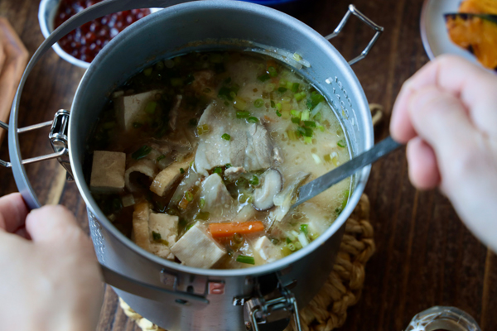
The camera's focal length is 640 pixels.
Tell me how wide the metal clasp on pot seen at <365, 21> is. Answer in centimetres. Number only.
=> 3.1
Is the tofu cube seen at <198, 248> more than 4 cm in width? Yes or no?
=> no
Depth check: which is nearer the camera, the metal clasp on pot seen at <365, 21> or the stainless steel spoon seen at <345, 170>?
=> stainless steel spoon
